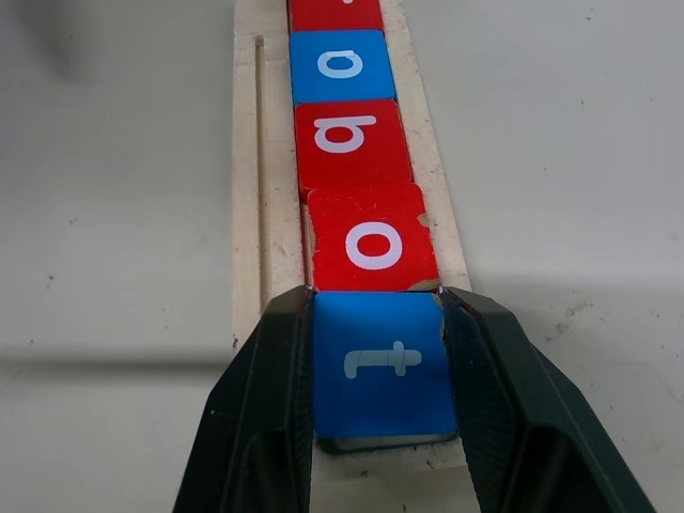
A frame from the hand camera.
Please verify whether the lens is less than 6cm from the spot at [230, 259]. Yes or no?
No
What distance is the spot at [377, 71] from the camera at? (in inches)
5.0in
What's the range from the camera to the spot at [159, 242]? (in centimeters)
11.3cm
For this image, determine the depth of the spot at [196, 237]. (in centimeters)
11.3cm
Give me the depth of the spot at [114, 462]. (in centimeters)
9.0cm
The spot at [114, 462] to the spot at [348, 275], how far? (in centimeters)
6.5cm
